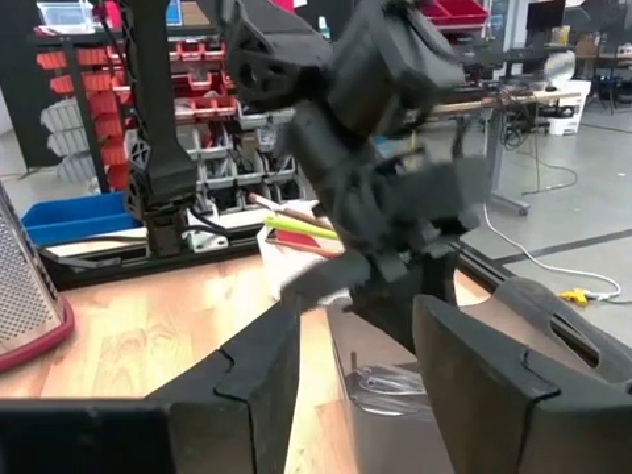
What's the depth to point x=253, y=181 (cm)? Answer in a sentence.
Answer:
Point x=253, y=181 sits about 227.0cm away.
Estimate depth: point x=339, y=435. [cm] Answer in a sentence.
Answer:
It's 33.9cm away.
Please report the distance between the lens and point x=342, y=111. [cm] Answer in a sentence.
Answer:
I'd estimate 27.9cm.
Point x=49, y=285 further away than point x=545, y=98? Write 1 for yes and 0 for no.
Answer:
0
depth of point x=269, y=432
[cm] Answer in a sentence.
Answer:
I'd say 6.9cm.
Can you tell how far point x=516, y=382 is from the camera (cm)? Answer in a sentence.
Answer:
That's 6.2cm.
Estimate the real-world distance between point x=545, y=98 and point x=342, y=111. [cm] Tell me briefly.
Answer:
Estimated: 284.2cm.
